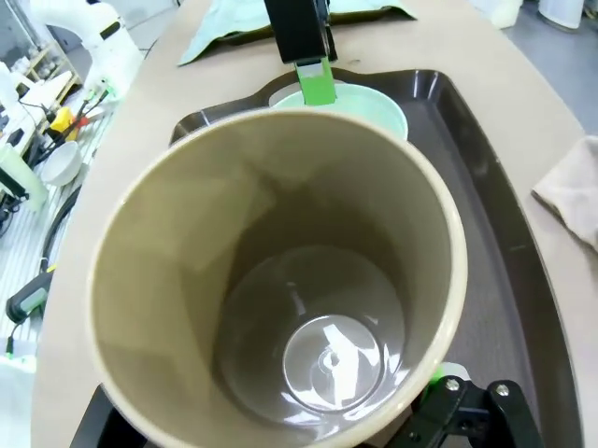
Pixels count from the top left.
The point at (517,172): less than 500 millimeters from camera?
yes
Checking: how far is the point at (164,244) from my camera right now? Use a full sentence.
The camera depth at the point at (164,244) is 111 millimeters.
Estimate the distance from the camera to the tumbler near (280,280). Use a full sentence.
Along the camera's viewing axis, the tumbler near (280,280) is 153 millimeters out.
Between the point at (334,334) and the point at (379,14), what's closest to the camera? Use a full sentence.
Between the point at (334,334) and the point at (379,14), the lens is nearest to the point at (334,334).
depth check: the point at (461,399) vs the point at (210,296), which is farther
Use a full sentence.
In this photo, of the point at (461,399) and the point at (210,296), the more distant one is the point at (210,296).
